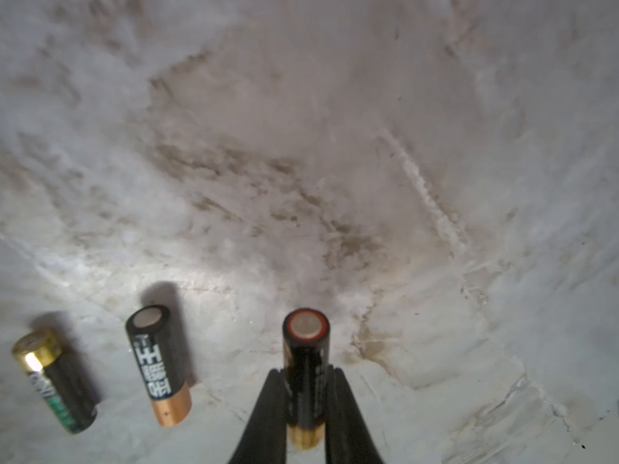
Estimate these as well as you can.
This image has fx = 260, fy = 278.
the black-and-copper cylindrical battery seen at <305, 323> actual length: 0.04 m
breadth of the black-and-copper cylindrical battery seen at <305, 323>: 0.01 m
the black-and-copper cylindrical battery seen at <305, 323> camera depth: 0.07 m
